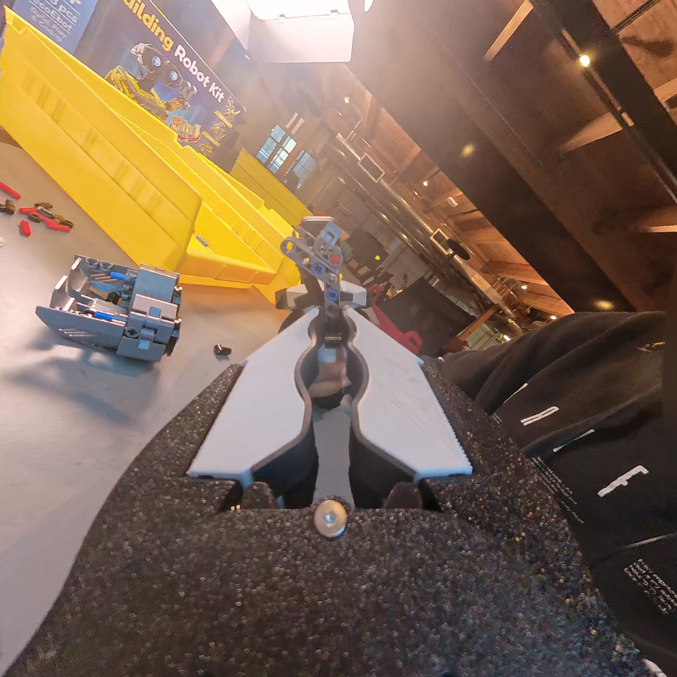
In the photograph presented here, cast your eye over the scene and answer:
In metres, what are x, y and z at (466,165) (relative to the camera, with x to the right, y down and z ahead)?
(1.611, -2.174, 3.569)

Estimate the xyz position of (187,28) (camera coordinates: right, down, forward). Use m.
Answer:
(-0.254, -0.523, 0.478)

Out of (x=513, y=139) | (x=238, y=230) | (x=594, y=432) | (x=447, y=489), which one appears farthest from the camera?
(x=513, y=139)

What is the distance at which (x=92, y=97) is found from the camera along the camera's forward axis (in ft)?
0.86

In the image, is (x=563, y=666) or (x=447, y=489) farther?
(x=447, y=489)

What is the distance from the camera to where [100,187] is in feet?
0.93

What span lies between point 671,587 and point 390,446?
0.753 ft

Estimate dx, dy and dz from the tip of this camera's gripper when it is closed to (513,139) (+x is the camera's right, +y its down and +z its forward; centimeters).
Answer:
(197.5, -223.6, 305.8)

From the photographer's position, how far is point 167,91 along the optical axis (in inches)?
19.65

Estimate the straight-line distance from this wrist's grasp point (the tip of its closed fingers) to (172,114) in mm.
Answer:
631

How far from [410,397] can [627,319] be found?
1.171 ft

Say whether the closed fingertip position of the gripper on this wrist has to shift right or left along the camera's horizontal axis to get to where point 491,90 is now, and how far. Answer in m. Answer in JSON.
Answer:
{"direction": "right", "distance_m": 1.616}

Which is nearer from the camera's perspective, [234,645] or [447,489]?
[234,645]

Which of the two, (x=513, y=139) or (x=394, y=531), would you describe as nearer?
(x=394, y=531)

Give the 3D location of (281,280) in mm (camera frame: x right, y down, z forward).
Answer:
(-95, -97, 473)

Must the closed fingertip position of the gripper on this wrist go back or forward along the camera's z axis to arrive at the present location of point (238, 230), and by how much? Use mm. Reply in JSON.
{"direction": "forward", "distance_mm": 312}

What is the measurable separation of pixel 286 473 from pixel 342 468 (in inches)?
9.06

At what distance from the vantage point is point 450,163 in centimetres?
360.3

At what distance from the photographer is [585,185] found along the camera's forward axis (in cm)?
329.8

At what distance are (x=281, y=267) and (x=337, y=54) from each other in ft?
1.37

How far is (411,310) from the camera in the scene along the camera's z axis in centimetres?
150.7

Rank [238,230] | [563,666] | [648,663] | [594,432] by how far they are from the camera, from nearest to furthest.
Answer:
[563,666] → [648,663] → [594,432] → [238,230]

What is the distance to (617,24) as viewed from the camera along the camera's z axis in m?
2.11

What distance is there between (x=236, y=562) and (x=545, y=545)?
0.181ft

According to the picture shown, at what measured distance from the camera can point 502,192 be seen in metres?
3.63

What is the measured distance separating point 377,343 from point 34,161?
437mm

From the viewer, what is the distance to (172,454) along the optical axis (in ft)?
0.22
